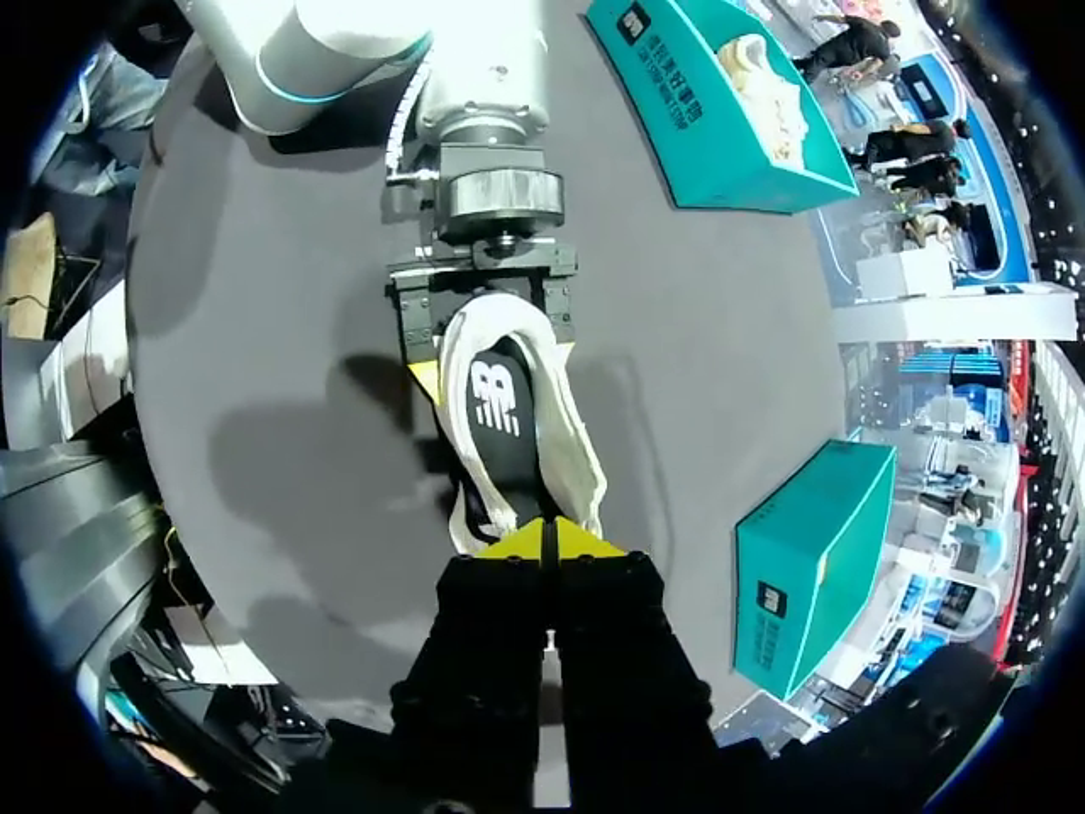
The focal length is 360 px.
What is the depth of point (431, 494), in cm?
28.0
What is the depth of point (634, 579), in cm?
8.2
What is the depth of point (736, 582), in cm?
42.5
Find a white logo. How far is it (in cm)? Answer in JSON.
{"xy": [492, 382], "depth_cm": 25.3}
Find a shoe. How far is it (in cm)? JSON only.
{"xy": [511, 423], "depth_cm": 26.2}
